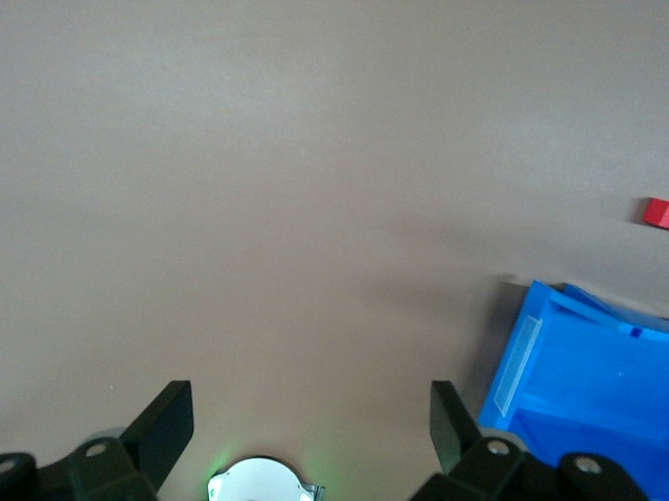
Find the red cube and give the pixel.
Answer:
(658, 214)

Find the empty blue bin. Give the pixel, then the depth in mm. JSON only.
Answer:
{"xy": [585, 365], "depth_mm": 627}

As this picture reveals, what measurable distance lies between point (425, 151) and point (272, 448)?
1.791ft

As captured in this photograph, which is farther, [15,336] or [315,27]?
[15,336]

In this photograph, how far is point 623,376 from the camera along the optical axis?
0.628 meters

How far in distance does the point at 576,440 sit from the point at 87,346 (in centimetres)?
78.6

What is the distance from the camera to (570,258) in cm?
58.8

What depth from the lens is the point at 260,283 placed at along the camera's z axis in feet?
2.018

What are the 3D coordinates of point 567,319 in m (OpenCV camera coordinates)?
(0.346, 0.098, 0.607)

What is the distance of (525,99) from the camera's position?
1.782ft

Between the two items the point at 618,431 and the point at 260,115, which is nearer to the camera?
the point at 260,115

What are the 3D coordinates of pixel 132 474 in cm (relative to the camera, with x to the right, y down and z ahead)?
(-4.5, 4.9, 8.9)

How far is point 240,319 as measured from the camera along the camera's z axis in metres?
0.631

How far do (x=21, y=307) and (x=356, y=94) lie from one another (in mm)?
616

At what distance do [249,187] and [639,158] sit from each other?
54.4cm

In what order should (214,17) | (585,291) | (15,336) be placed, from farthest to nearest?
(15,336) → (585,291) → (214,17)

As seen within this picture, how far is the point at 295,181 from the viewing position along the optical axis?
1.889 ft

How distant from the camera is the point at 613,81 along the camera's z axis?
1.755ft

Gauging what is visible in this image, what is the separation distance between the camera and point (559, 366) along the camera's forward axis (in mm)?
629
